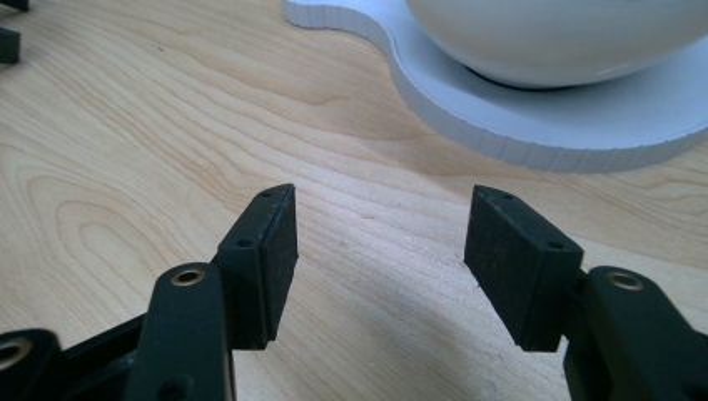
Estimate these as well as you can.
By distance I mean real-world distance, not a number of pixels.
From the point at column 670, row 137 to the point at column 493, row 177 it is 6.8 centimeters.
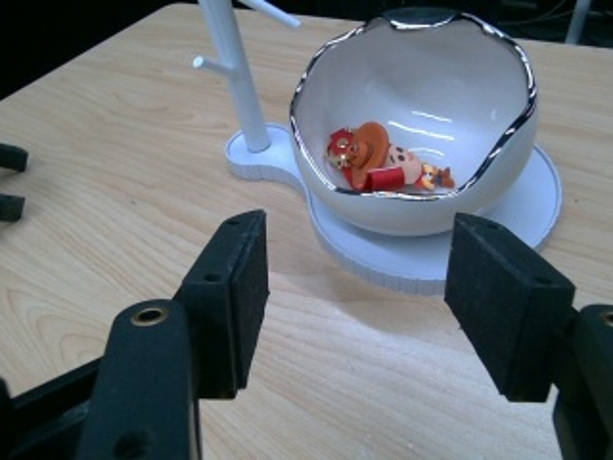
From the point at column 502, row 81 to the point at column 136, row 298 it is 26.5 centimeters.
